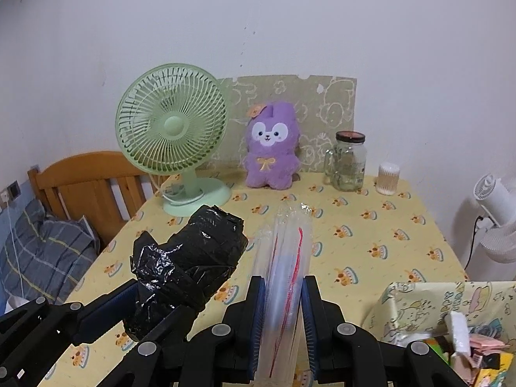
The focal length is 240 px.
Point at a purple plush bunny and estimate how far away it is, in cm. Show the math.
Position in the image: (271, 147)
Edge pixels: (247, 145), (297, 145)
Size in pixels = 297 - 247 = 50 px
Physical size ≈ 12.3 cm
Depth = focal length × physical size / size in pixels = 240 × 12.3 / 50 = 59.0 cm
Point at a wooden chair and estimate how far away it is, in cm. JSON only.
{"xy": [84, 186], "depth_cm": 72.2}
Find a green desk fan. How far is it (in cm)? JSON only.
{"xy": [172, 128], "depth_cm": 35.4}
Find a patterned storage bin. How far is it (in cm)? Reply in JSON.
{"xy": [459, 299], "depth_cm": 20.1}
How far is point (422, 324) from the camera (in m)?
0.224
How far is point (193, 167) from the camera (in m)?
0.450
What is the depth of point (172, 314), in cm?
10.5
